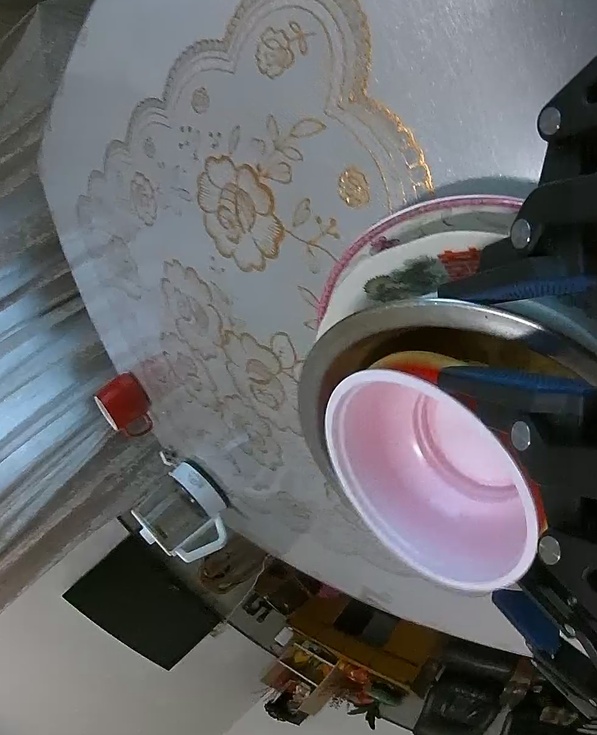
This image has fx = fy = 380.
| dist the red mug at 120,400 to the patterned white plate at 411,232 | 64.4 cm |
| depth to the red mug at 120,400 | 64.6 cm |
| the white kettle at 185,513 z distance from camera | 66.2 cm |
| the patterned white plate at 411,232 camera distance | 13.7 cm |
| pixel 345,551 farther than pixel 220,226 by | 20.0 cm |
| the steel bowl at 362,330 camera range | 13.8 cm |
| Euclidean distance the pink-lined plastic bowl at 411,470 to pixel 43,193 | 178.0 cm |
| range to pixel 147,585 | 184.9 cm |
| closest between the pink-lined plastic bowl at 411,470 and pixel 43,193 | the pink-lined plastic bowl at 411,470 |
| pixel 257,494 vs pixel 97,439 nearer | pixel 257,494 |
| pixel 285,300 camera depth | 26.7 cm |
